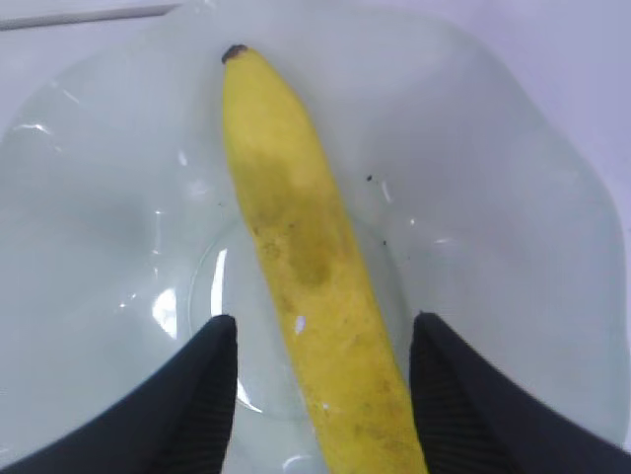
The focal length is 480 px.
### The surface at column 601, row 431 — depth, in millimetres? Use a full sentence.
Looking through the camera, the surface at column 601, row 431 is about 157 mm away.

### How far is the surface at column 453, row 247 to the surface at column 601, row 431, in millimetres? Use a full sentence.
The Euclidean distance from the surface at column 453, row 247 to the surface at column 601, row 431 measures 77 mm.

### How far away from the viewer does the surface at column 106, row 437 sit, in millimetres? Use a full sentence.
From the lens, the surface at column 106, row 437 is about 69 mm away.

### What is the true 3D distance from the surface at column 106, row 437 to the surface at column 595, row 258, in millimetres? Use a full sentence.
The direct distance between the surface at column 106, row 437 and the surface at column 595, row 258 works out to 151 mm.

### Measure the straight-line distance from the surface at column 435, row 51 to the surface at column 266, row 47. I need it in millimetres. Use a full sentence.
The segment joining the surface at column 435, row 51 and the surface at column 266, row 47 has a length of 55 mm.

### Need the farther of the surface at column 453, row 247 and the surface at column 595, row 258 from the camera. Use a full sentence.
Depth comparison of the surface at column 453, row 247 and the surface at column 595, row 258: the farther is the surface at column 453, row 247.

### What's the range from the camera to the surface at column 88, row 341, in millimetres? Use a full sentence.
The picture puts the surface at column 88, row 341 at a depth of 174 mm.

